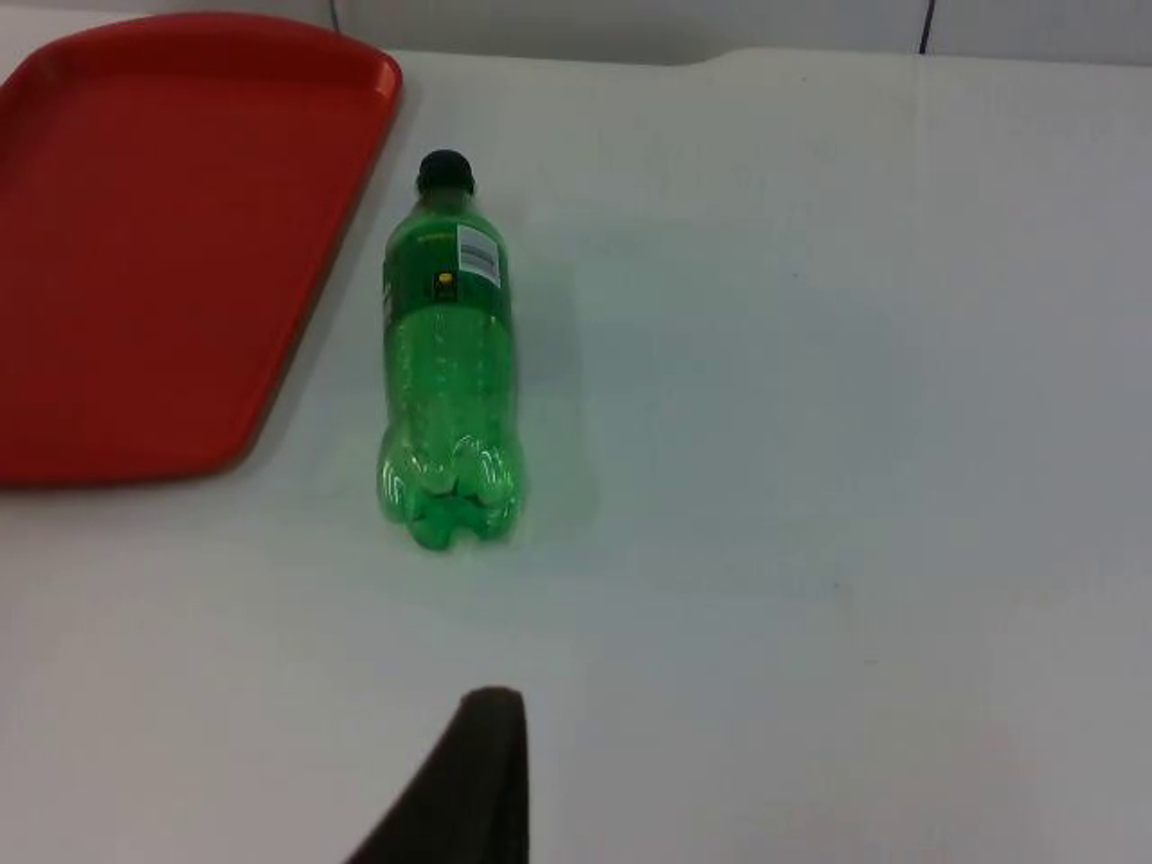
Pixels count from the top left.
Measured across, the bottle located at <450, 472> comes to 5.8 cm.
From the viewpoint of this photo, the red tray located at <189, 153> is 67.2 cm away.
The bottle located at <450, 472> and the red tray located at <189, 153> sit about 33.6 cm from each other.
